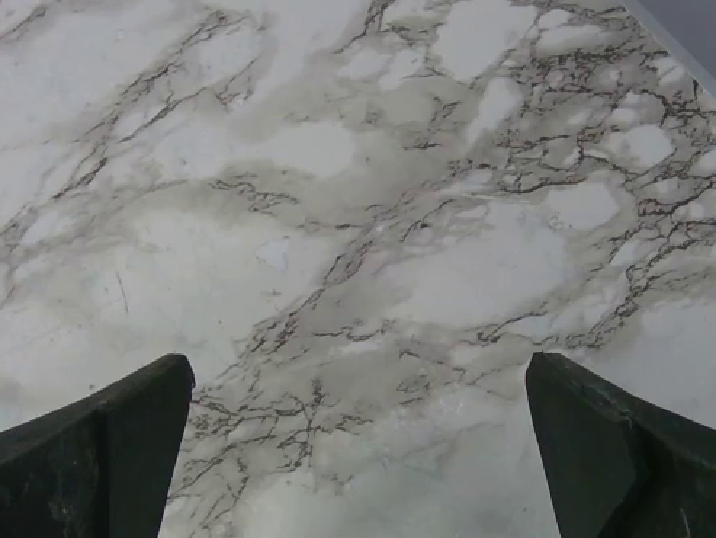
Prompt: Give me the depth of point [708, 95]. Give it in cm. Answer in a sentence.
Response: I'd say 26.8 centimetres.

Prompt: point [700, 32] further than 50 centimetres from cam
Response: no

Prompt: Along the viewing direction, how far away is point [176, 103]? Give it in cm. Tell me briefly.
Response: 28.6 centimetres from the camera.

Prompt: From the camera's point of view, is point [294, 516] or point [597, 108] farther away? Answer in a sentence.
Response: Point [597, 108] is the more distant one.

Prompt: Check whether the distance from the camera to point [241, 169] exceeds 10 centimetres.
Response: yes

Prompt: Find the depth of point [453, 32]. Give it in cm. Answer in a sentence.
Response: Its depth is about 28.8 centimetres.

